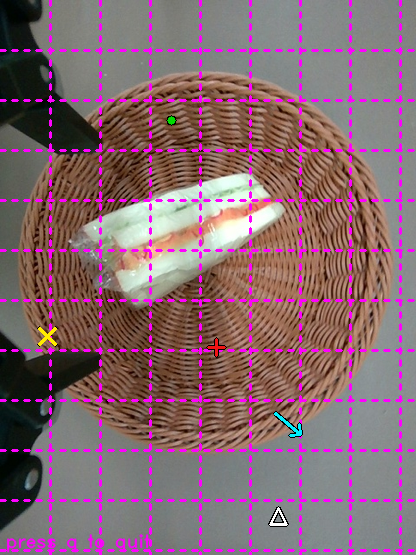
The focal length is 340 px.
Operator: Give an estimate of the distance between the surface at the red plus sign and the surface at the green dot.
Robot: 20 centimetres
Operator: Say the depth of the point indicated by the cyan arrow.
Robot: 30 centimetres
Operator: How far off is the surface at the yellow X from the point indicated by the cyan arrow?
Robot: 24 centimetres
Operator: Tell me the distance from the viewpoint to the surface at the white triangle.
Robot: 30 centimetres
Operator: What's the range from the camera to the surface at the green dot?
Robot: 29 centimetres
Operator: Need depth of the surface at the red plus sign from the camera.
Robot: 29 centimetres
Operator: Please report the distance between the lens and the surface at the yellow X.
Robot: 28 centimetres
